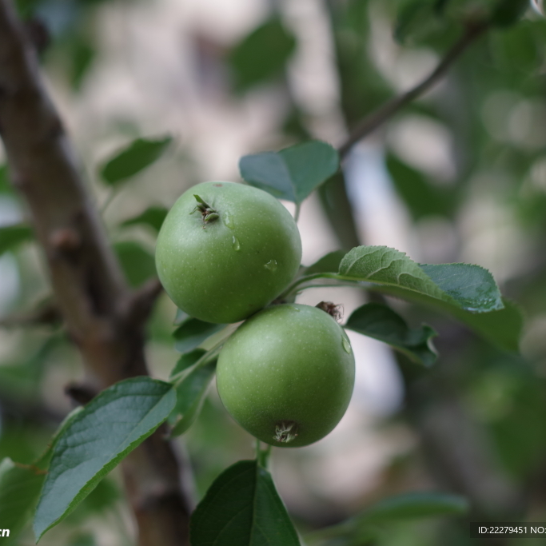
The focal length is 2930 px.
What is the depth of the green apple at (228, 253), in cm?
86.7
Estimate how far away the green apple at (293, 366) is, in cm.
86.0
